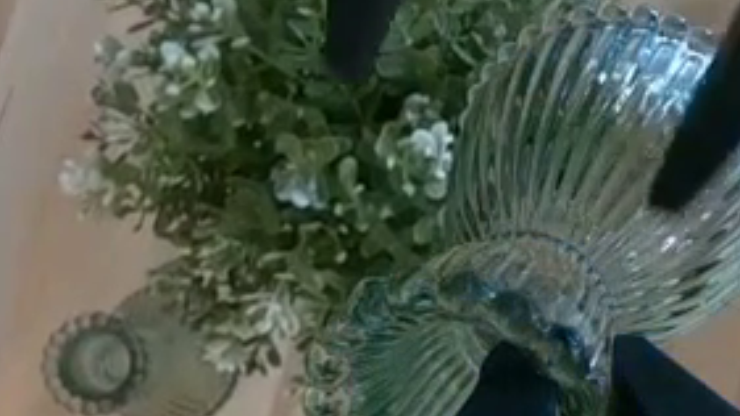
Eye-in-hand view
The depth at the surface at 446,306 is 113 mm.
The camera sees the surface at 222,314 at a depth of 299 mm.
The estimated depth of the surface at 362,193 from the camera is 237 mm.
Going straight from the surface at 306,275 to the surface at 362,193 covers 30 mm.
From the look of it, the surface at 117,312 is 359 mm from the camera.
The vector from the surface at 341,11 to the surface at 446,306 has a length of 42 mm.
The distance between the camera and the surface at 541,314 comes out to 107 mm.
The depth of the surface at 306,275 is 249 mm.
